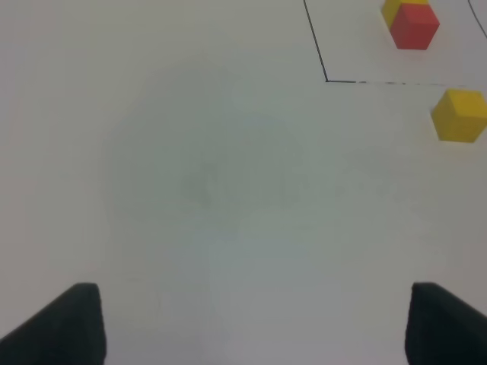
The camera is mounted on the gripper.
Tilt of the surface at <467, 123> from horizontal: 88 degrees
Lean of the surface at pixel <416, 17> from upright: 87 degrees
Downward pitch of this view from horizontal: 52 degrees
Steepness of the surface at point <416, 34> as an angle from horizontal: 89 degrees
